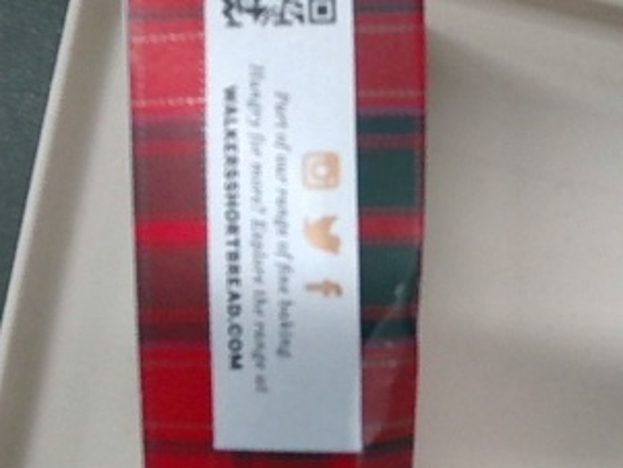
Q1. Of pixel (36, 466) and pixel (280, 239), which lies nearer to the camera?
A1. Pixel (280, 239)

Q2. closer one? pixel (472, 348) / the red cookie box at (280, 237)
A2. The red cookie box at (280, 237)

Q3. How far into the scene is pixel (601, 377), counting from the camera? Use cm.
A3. 21.4 cm

